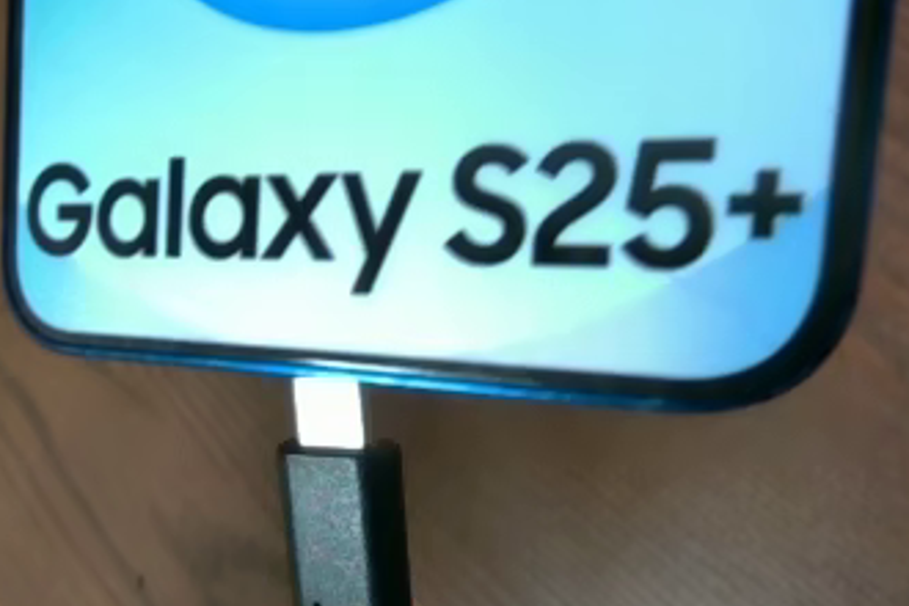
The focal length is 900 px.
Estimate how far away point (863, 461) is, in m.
0.27
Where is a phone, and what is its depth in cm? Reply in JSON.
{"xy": [420, 161], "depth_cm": 7.1}
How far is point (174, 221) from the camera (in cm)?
8.1
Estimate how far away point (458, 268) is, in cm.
7.0
